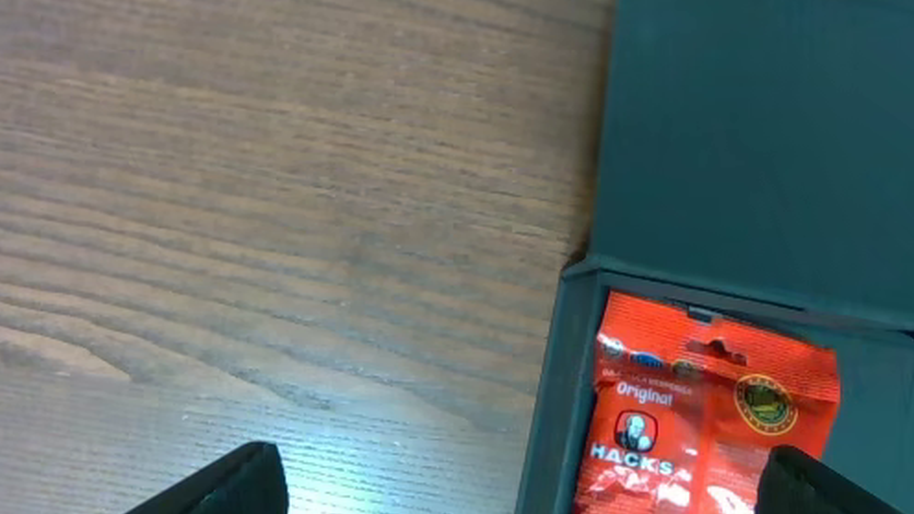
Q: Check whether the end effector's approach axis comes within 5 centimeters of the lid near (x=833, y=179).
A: no
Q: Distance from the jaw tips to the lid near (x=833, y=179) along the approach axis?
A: approximately 16 centimeters
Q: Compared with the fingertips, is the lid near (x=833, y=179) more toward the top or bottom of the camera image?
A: top
